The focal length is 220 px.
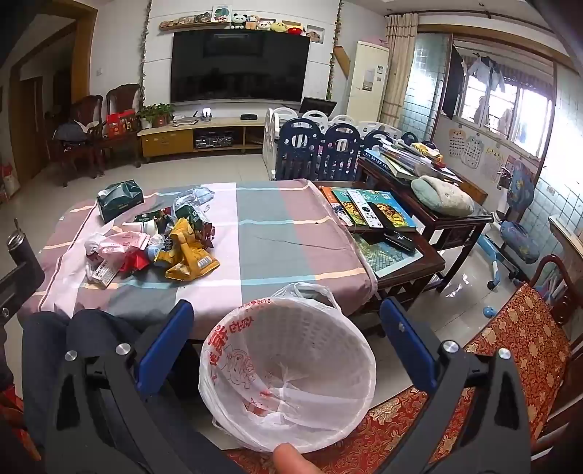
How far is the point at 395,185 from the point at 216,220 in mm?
660

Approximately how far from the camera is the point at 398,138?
8.432 feet

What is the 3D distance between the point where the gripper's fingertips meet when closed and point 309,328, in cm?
33.9

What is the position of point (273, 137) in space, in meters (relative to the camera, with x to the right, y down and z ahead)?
(-0.130, -0.839, 1.769)

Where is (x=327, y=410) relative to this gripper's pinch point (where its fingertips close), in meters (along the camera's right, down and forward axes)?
(0.067, 0.273, 0.180)

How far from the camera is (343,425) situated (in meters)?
0.233

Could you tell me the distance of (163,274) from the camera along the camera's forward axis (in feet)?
1.390

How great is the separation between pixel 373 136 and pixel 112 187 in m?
1.974

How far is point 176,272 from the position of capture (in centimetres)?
39.8

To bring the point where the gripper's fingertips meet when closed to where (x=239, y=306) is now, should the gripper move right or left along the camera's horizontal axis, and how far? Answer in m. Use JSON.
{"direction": "left", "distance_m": 0.092}

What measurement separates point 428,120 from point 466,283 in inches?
83.64

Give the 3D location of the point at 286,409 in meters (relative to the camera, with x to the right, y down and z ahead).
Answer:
(-0.005, 0.362, 0.370)

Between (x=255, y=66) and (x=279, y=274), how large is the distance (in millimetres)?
2726

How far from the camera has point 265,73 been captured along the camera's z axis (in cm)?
221.3

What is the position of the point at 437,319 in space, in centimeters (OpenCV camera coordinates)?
(77.6, 43.0, 92.6)

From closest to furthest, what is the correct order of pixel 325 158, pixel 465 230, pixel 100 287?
pixel 100 287
pixel 465 230
pixel 325 158

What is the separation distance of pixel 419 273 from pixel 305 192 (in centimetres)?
46.7

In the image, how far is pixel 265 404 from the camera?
38.9cm

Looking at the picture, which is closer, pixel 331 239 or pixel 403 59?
pixel 331 239

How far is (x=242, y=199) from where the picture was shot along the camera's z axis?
0.701m

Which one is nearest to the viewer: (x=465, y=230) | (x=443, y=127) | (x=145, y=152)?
(x=465, y=230)

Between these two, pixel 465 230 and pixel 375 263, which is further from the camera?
pixel 465 230

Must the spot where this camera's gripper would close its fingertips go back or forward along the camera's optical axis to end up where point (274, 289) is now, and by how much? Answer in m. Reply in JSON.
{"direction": "forward", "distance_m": 0.307}

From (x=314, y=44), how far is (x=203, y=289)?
10.224 feet

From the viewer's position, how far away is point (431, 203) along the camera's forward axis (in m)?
0.614

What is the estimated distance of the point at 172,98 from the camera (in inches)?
81.59

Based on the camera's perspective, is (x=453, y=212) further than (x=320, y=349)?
Yes
